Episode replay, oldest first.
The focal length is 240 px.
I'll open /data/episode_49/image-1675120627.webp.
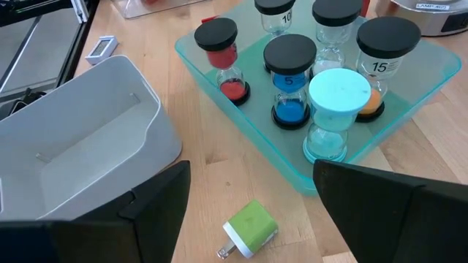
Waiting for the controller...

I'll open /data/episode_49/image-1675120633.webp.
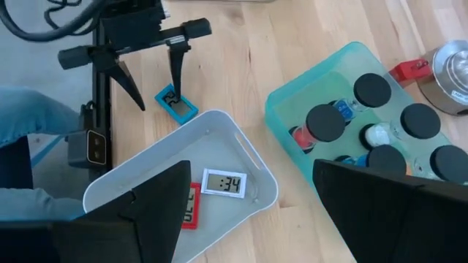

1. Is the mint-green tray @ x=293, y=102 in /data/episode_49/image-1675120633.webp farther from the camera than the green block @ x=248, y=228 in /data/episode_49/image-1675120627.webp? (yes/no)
yes
